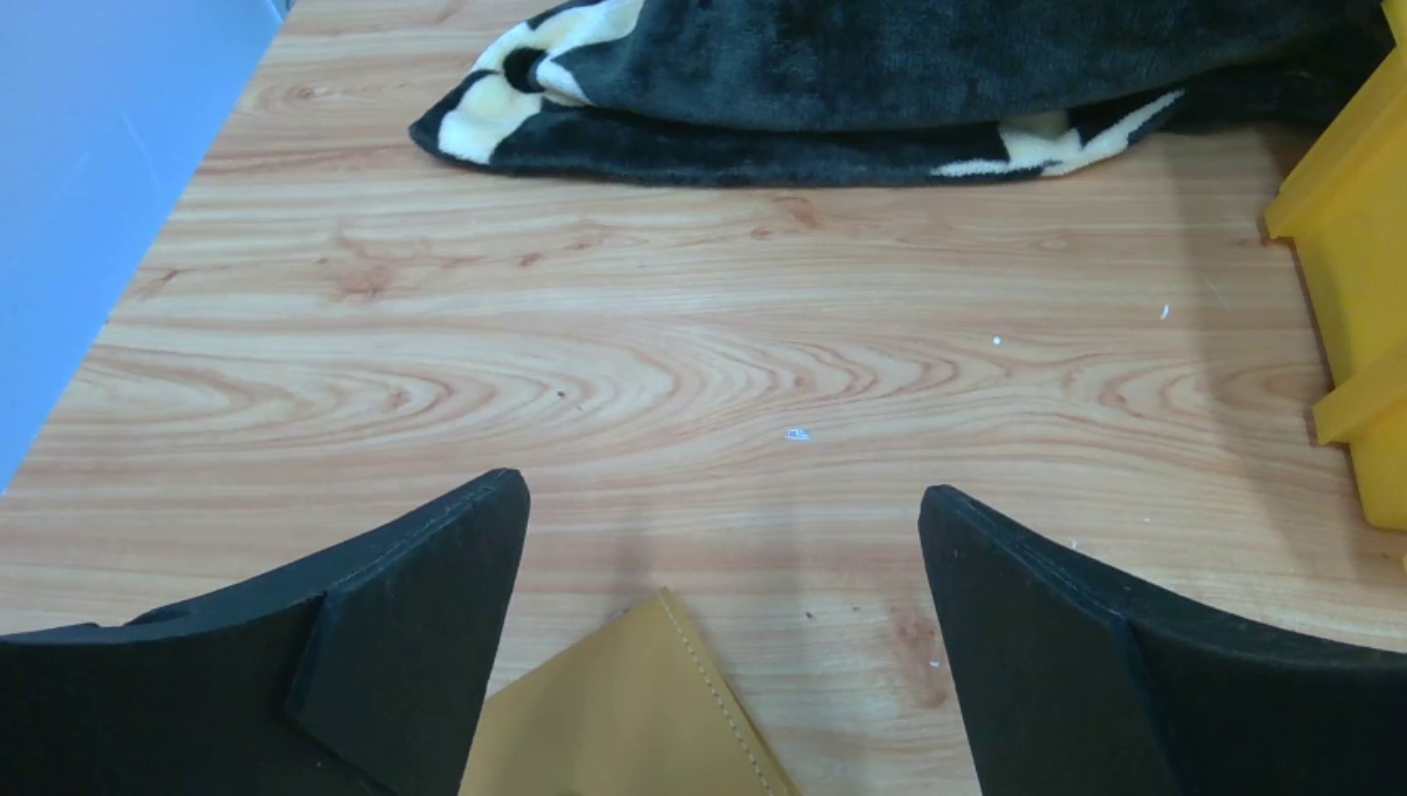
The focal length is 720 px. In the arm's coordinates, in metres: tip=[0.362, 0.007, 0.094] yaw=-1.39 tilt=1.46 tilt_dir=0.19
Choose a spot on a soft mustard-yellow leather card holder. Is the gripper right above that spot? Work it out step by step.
Soft mustard-yellow leather card holder: pixel (623, 722)
Spot straight below the gripper: (737, 614)
Gap right in the picture ≈ -0.028 m
Gap up in the picture ≈ -0.033 m
Picture right, in the arm's axes = (cos(yaw), sin(yaw)) = (cos(-1.39), sin(-1.39)) = (0.180, -0.984)
Picture up, in the arm's axes = (-sin(yaw), cos(yaw)) = (0.984, 0.180)
Move = gap right × picture right + gap up × picture up = -0.028 × (0.180, -0.984) + (-0.033) × (0.984, 0.180) = (-0.038, 0.022) m
New position = tip + move = (0.362, 0.007) + (-0.038, 0.022) = (0.324, 0.029) m
Length of the move = √((-0.038)² + 0.022²) = 0.044 m
Lined up (within 0.02 m)? 0.044 ≥ 0.02, so no
